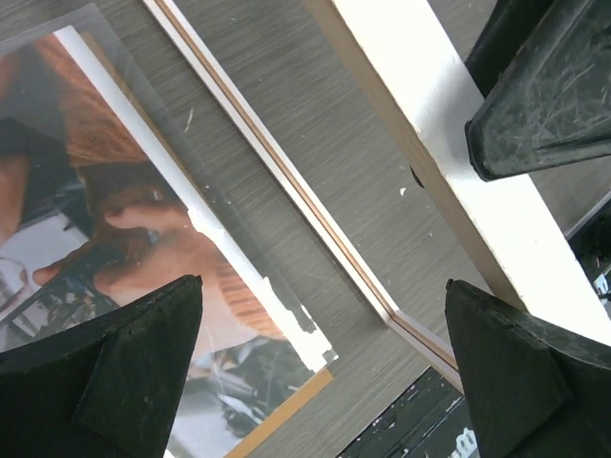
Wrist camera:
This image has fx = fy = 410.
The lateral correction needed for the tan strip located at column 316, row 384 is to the left.
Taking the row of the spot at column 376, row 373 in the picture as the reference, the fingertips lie above it.
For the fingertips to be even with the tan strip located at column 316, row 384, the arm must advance 3 inches.
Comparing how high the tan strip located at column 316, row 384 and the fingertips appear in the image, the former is lower.
